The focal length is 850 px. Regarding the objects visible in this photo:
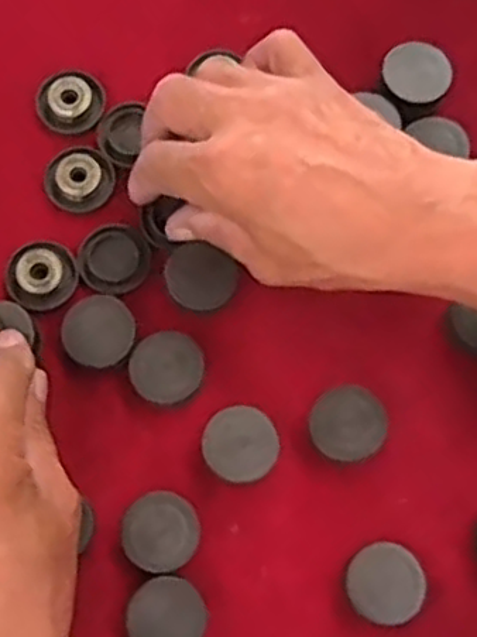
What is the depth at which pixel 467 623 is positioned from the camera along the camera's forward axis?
36.1 centimetres

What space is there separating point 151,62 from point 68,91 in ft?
0.15

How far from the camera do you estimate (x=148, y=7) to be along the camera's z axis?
17.06 inches

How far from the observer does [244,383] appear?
379 millimetres

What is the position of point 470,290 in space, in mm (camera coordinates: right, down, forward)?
(84, -10, 313)

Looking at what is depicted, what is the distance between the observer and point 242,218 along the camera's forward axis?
0.32 m

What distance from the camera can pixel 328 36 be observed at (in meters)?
0.42

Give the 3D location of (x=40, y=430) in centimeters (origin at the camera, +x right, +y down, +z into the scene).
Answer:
(-8.2, 4.6, 34.5)

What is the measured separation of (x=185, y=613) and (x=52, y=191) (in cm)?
20.0

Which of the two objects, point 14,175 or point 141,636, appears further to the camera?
point 14,175

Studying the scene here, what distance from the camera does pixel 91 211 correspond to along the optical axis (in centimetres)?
40.1

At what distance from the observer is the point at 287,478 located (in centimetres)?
37.1

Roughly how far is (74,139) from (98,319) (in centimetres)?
9.9

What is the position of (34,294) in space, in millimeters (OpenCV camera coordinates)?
(-95, -11, 387)

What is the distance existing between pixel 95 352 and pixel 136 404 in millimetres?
30

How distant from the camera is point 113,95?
41.8 centimetres

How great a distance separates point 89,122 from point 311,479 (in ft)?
0.67

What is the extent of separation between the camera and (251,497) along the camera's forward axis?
0.37 meters

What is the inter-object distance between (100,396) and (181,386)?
0.128 ft
